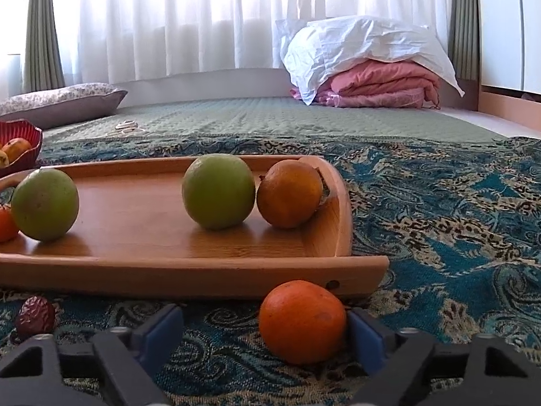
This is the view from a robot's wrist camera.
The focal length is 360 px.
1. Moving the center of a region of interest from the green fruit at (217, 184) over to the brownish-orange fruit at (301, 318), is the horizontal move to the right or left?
right
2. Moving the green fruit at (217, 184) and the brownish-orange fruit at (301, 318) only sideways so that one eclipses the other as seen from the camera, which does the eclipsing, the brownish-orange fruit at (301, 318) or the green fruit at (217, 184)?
the brownish-orange fruit
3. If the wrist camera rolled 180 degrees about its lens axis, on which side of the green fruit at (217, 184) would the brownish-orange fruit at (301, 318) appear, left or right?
left
